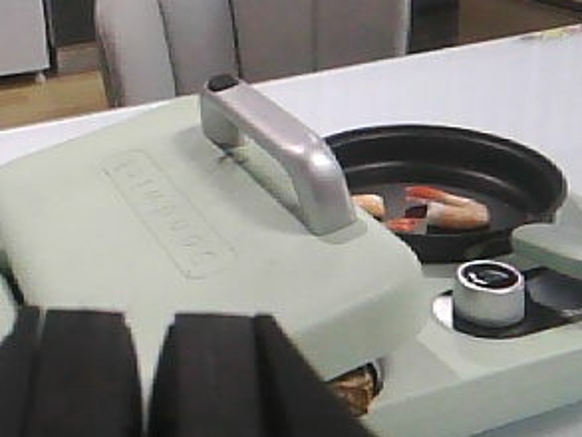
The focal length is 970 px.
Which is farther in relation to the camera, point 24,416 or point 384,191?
point 384,191

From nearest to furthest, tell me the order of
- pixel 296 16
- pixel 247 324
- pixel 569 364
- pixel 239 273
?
pixel 247 324 → pixel 239 273 → pixel 569 364 → pixel 296 16

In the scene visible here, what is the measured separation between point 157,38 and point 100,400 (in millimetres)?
1351

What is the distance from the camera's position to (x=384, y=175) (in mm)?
672

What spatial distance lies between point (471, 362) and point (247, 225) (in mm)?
120

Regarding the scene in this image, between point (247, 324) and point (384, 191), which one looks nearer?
point (247, 324)

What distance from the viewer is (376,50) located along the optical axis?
1477 mm

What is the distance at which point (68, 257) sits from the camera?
0.477 meters

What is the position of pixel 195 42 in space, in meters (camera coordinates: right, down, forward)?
(-0.143, -0.268, 1.466)

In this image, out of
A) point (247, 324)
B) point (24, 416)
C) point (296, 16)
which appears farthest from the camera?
point (296, 16)

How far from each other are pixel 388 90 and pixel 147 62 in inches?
19.70

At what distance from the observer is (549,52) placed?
1.100 m

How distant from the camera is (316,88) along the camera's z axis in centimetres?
100.6

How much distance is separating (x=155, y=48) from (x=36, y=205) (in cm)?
90.7

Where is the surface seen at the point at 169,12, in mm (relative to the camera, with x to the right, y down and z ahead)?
(-179, -307, 1431)

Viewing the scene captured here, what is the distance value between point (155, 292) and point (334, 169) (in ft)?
0.326

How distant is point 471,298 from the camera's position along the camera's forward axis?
0.493m

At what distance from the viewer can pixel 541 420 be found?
53.1cm

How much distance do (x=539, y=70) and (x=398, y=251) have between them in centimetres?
65.9

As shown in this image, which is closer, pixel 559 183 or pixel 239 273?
pixel 239 273

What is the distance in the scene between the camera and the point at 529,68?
3.451 ft

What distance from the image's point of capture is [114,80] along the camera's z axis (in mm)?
1340

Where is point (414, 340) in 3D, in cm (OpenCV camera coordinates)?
(5.8, 5.8, 48.8)
